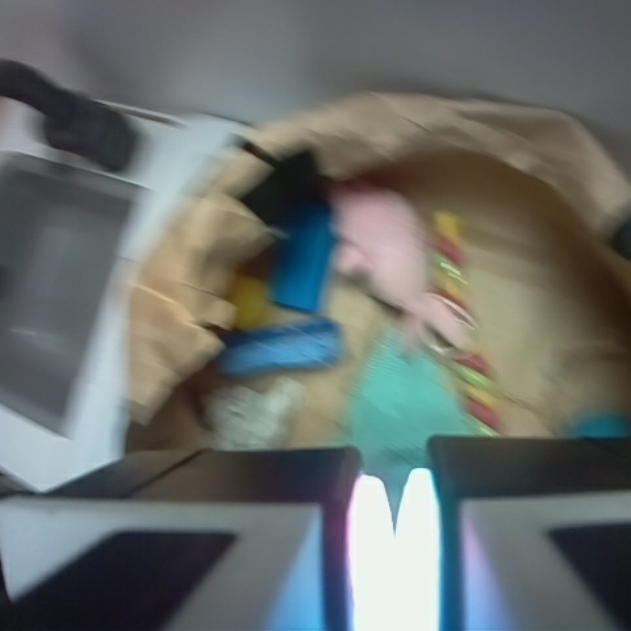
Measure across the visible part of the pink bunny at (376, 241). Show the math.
True size ≈ 9.7 cm
Edge pixels: (352, 185), (418, 338)
Apparent size = √((418 - 352)² + (338 - 185)²) = 167 px
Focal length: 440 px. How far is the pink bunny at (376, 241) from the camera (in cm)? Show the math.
Depth = focal length · true size / apparent size = 440 · 9.7 / 167 = 25.6 cm
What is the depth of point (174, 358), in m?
0.168
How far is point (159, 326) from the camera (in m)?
0.170
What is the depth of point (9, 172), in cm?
32.7
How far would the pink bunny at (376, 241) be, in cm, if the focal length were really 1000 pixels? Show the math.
Depth = focal length · true size / apparent size = 1000 · 9.7 / 167 = 58.1 cm
